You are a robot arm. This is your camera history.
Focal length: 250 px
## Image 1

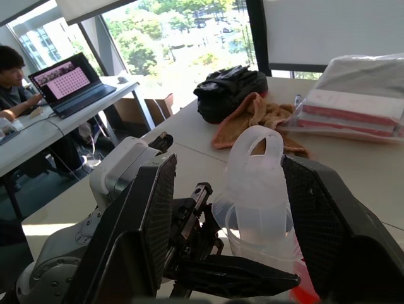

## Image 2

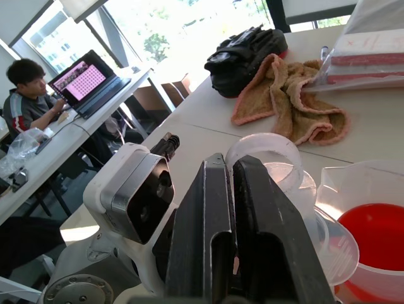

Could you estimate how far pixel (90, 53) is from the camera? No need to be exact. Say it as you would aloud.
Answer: One hundred forty-eight centimetres.
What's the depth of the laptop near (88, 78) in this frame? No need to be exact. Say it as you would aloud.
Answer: One hundred fifty centimetres.
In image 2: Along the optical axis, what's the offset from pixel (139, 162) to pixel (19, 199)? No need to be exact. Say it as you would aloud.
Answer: Ninety-two centimetres.
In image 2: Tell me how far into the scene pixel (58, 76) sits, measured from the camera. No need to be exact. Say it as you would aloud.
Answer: One hundred forty-seven centimetres.
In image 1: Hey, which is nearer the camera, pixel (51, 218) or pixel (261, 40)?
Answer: Pixel (51, 218).
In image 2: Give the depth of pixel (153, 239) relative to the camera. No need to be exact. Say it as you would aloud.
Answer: Fifteen centimetres.
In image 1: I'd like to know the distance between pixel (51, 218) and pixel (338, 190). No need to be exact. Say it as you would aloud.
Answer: Sixty-five centimetres.
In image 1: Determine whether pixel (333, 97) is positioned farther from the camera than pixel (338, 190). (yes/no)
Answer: Yes.
